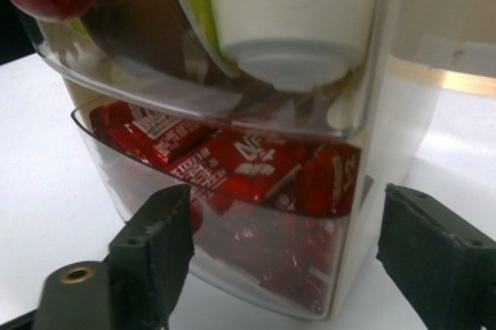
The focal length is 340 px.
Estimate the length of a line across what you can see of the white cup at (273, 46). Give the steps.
Actual size ≈ 3.2 cm
Edges: (220, 46), (366, 46)
Size in the image = 366 − 220 = 146 px
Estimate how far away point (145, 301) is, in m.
0.069
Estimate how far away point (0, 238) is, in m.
0.198
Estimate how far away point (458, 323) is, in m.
0.070
